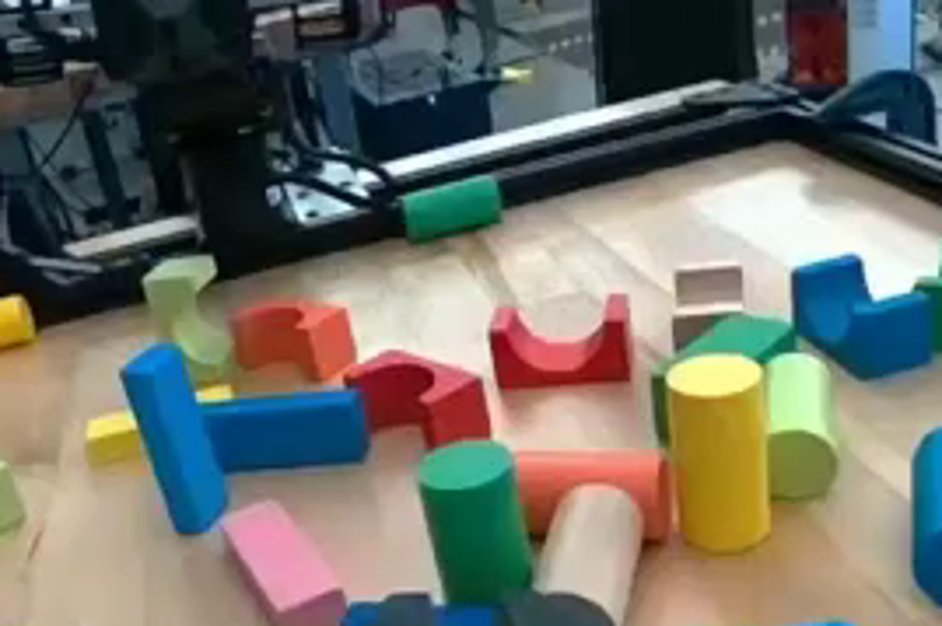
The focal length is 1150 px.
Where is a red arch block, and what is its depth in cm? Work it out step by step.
Location: (285, 326)
Edges: (232, 340), (351, 340)
Span in the image = 351 - 232 = 119 px
Real span ≈ 6.3 cm
Distance from the camera = focal length * real span / span in the image = 1150 * 6.3 / 119 = 60.9 cm
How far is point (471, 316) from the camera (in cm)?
60.3
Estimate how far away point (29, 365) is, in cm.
65.3
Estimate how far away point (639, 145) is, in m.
0.740
